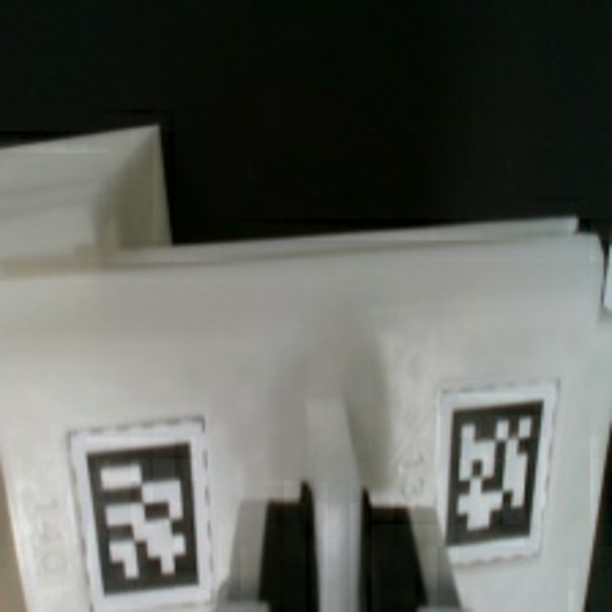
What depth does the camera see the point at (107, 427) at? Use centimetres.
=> 11.1 centimetres.
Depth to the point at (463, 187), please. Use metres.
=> 0.144 metres.
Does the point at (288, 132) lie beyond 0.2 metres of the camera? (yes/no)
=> No.
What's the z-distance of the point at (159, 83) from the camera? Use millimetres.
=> 126 millimetres.
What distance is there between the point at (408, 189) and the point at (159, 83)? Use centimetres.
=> 7.9 centimetres.
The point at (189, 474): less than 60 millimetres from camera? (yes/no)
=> No.
